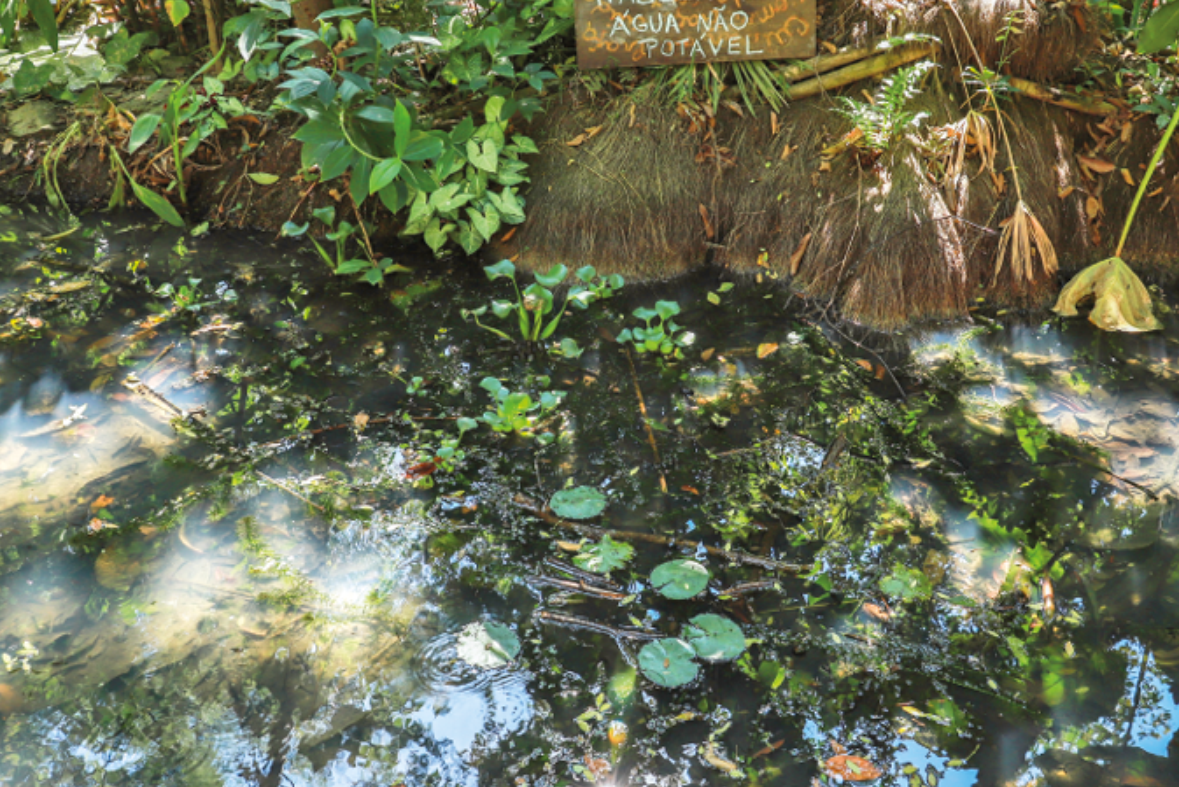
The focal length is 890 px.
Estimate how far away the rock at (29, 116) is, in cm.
318.0
